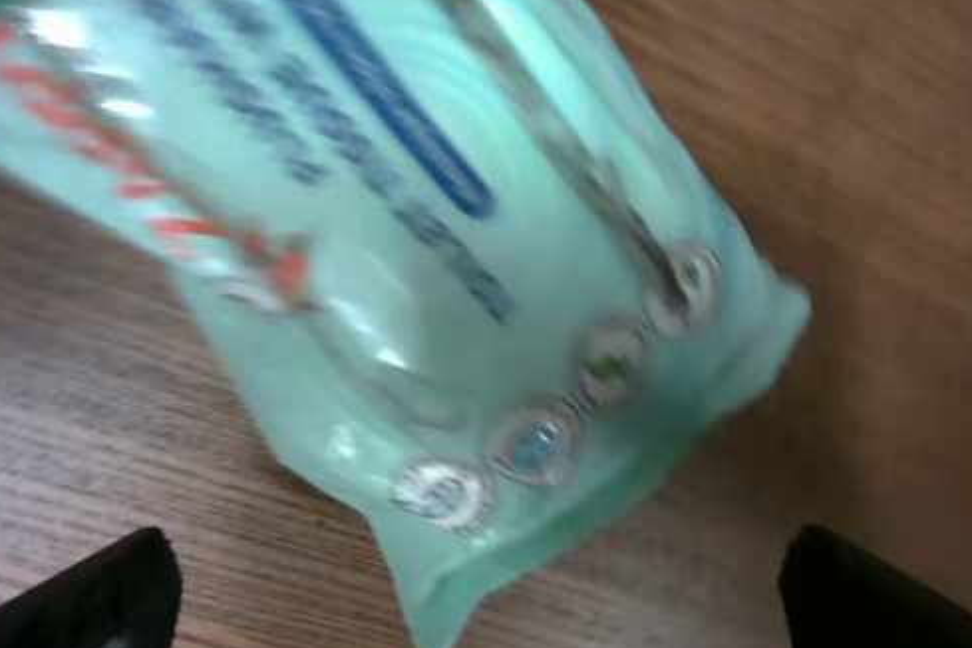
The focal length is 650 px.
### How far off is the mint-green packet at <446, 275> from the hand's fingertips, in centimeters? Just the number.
4.4

